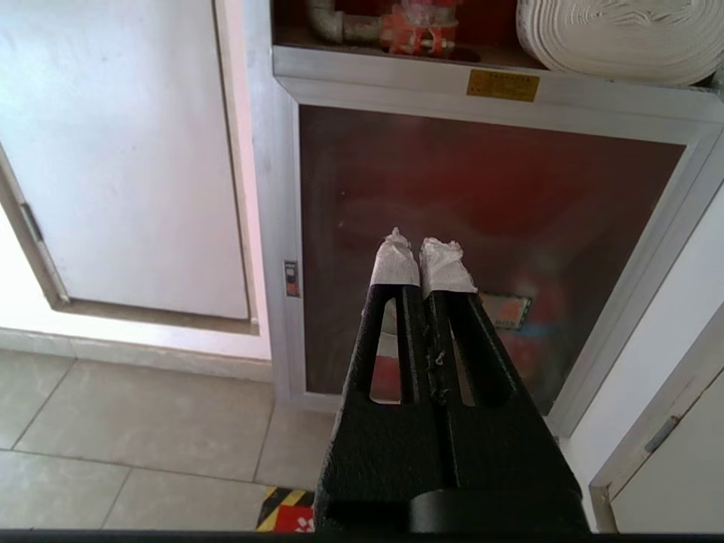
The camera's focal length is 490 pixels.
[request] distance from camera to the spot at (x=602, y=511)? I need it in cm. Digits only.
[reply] 99.7
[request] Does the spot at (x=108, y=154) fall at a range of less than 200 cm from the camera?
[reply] yes
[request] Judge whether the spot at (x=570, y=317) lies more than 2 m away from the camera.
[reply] no
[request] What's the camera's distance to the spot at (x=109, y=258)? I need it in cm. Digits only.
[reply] 123.1
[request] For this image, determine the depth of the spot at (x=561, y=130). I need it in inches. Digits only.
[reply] 26.6
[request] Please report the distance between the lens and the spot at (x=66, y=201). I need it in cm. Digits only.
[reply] 113.0
